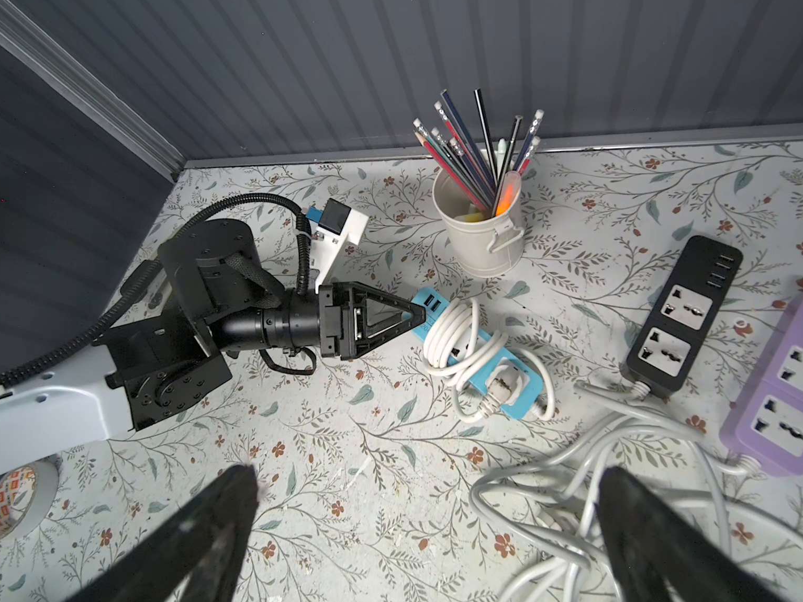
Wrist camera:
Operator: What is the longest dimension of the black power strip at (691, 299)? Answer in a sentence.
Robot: The physical length of the black power strip at (691, 299) comes to roughly 15.9 cm.
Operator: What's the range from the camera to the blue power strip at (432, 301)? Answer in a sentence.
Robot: Relative to the camera, the blue power strip at (432, 301) sits at a depth of 38.4 cm.
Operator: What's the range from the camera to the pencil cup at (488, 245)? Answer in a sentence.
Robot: The distance from the camera to the pencil cup at (488, 245) comes out to 37.8 cm.
